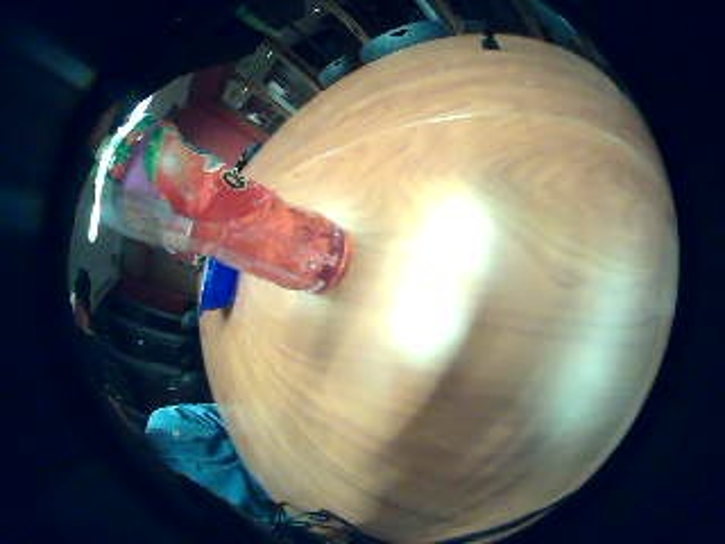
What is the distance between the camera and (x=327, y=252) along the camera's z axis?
98mm

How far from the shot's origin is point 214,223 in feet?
0.198
